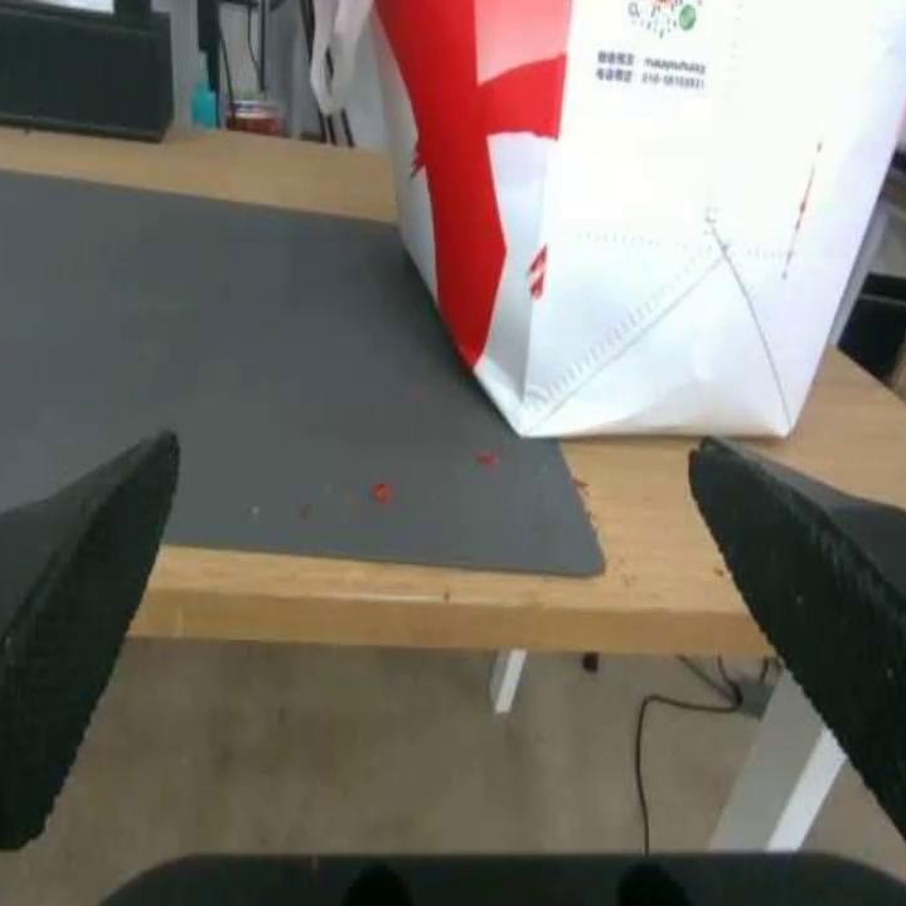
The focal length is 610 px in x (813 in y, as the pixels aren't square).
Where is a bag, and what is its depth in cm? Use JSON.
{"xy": [639, 180], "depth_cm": 29.2}
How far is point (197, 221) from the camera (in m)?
0.504
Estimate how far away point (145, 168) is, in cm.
59.6
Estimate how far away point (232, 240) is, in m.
0.487
